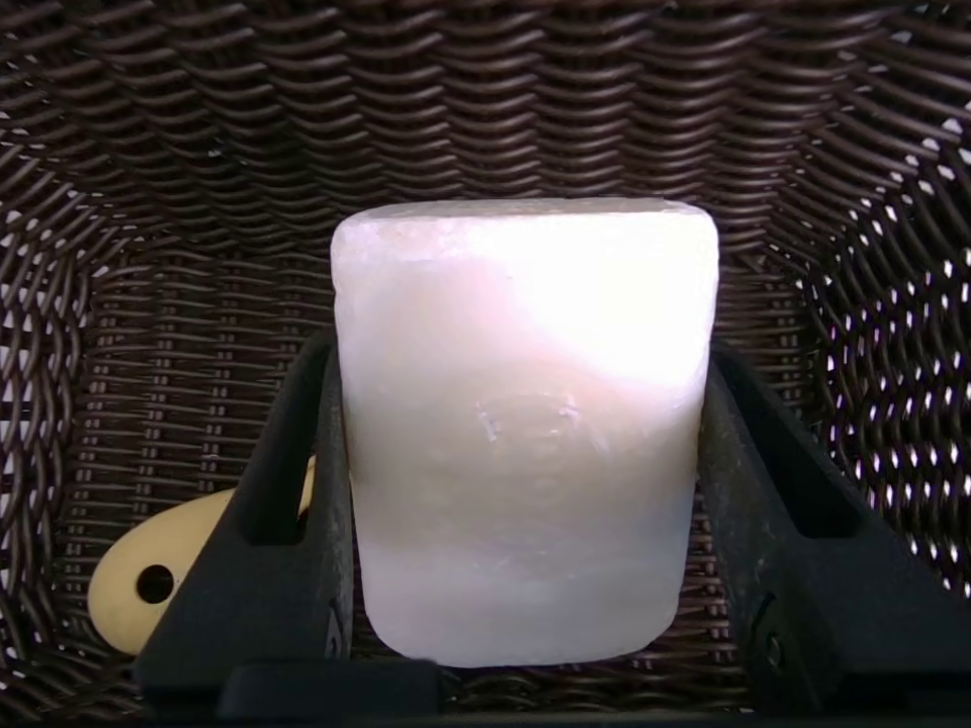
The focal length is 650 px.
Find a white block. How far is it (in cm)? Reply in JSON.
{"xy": [525, 306], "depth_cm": 13.5}
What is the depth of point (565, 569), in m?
0.154
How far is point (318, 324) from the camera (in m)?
0.210
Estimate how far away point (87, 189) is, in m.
0.193
